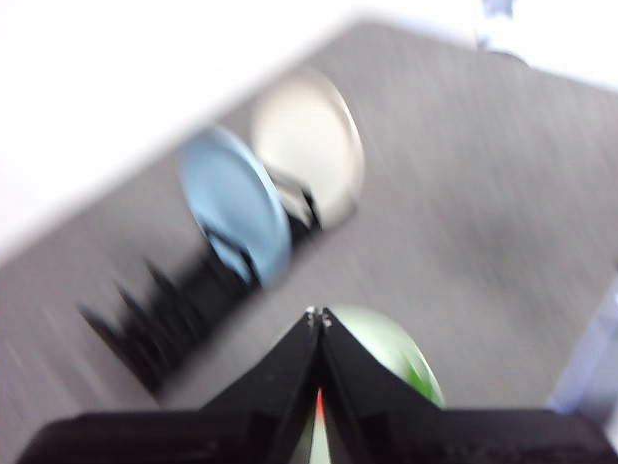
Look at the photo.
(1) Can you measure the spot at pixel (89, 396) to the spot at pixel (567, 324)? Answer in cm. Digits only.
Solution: 60.8
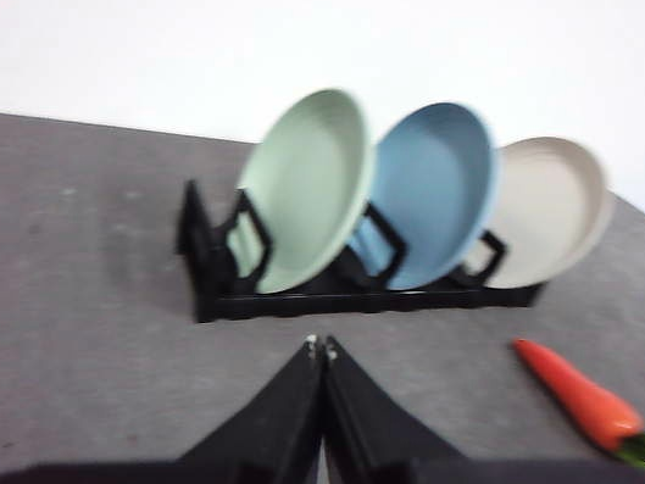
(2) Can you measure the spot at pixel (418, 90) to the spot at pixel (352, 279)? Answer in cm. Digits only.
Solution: 47.8
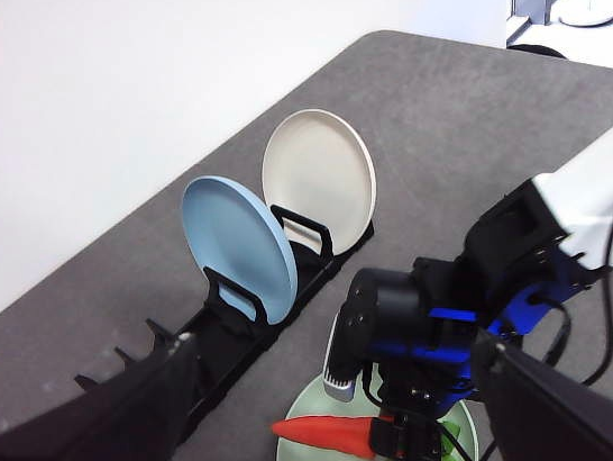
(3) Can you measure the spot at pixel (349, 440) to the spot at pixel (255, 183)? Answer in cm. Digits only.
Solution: 53.7
